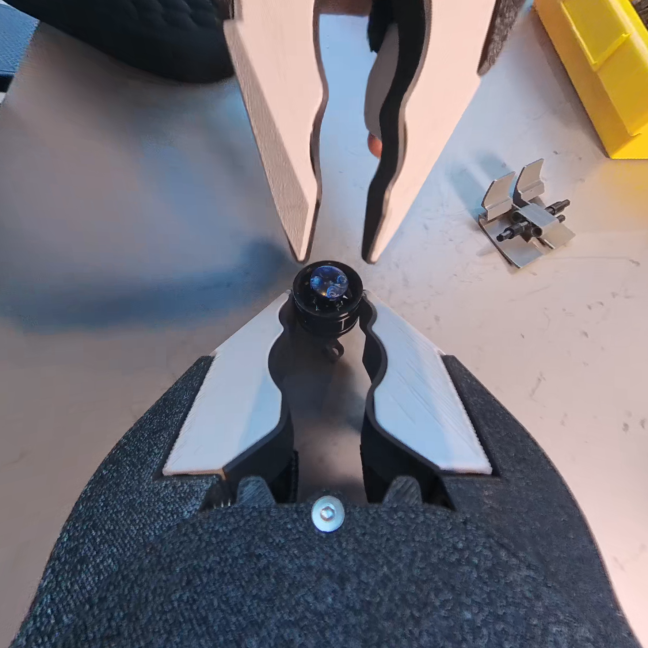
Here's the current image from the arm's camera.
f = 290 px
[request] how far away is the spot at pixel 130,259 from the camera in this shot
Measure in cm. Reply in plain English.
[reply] The distance between the lens and the spot at pixel 130,259 is 15.5 centimeters.
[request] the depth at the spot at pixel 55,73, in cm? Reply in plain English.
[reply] Measured from the camera, the spot at pixel 55,73 is 18.3 centimeters away.
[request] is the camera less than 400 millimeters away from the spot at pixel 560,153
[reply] Yes
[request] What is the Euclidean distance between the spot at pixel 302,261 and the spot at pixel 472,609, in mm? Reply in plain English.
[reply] Going straight from the spot at pixel 302,261 to the spot at pixel 472,609 covers 99 millimeters.
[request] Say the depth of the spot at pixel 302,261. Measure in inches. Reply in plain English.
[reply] Relative to the camera, the spot at pixel 302,261 sits at a depth of 4.3 inches.
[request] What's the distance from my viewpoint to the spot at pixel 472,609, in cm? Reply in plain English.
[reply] Along the camera's viewing axis, the spot at pixel 472,609 is 4.1 centimeters out.
